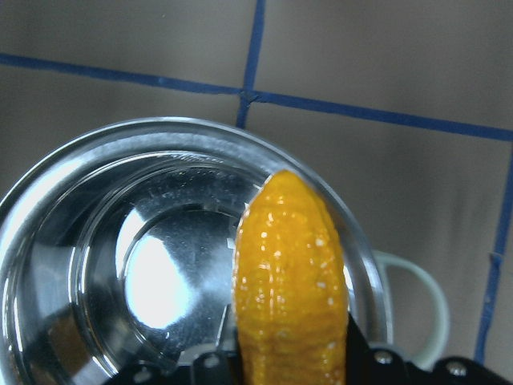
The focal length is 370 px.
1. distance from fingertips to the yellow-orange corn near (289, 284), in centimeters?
5.0 centimetres, roughly.
